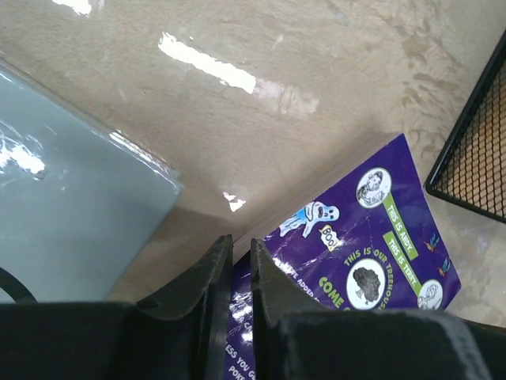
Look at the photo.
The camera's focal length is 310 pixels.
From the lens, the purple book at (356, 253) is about 17 centimeters away.
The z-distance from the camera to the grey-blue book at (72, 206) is 11 centimeters.
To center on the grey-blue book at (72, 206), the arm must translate left.
